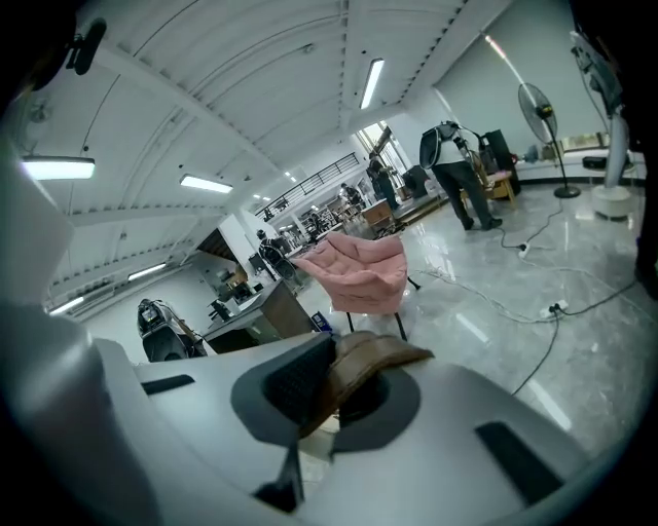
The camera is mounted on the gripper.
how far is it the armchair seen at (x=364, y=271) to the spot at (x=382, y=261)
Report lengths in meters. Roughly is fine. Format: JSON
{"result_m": 0.5}
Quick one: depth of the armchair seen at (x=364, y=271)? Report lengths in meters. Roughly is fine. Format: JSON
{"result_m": 0.9}
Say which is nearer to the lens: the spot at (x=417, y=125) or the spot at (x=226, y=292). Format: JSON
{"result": "spot at (x=417, y=125)"}
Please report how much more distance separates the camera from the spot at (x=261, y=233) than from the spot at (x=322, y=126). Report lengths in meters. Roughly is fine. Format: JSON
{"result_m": 1.0}
